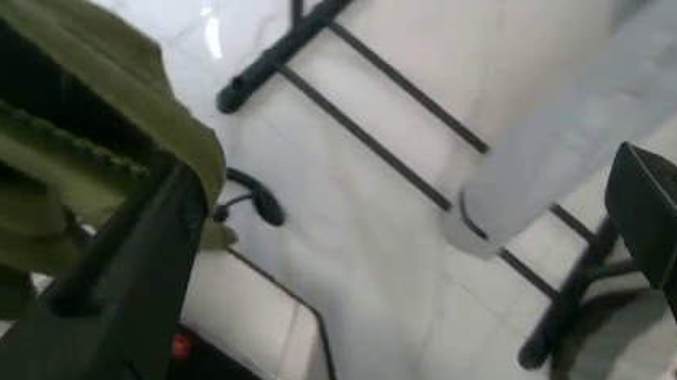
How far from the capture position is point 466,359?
3.051 ft

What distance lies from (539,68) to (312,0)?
0.51 metres

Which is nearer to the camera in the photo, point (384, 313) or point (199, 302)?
point (199, 302)

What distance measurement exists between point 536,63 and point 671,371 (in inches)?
29.94

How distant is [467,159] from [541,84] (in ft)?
0.82

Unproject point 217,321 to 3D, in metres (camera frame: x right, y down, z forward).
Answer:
(-0.147, 0.161, 0.654)

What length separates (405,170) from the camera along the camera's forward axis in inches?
39.48

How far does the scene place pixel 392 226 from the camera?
976 mm

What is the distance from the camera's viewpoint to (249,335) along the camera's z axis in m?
0.65

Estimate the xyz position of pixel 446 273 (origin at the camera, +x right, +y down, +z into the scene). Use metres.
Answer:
(0.205, 0.156, 0.965)

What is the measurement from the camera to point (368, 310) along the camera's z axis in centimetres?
93.6

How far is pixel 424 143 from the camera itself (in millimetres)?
1023

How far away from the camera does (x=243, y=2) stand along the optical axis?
1.06 m

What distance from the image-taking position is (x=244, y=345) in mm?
650

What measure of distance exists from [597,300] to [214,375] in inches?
27.28

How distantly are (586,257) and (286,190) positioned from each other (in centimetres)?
59.3

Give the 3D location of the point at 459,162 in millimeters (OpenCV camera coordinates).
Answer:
(243, -55, 1021)

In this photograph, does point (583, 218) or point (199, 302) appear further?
point (583, 218)

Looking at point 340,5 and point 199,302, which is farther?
point 340,5

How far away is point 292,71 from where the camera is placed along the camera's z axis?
102.5 centimetres

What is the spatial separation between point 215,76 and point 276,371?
595 mm
